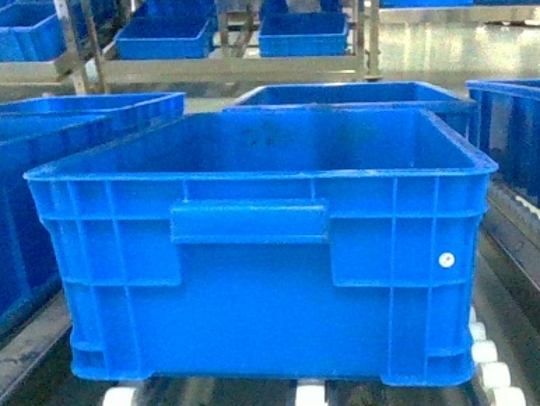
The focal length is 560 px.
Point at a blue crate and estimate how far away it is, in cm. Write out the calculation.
Pixel: (284, 245)
Edge pixels: (53, 240), (474, 248)
Size in pixels = √((474 − 53)² + (248 − 240)²) = 421 px
Physical size ≈ 29.1 cm
Depth = focal length × physical size / size in pixels = 560 × 29.1 / 421 = 38.7 cm
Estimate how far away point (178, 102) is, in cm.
111.9
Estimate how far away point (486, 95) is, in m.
1.04
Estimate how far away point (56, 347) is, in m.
0.46
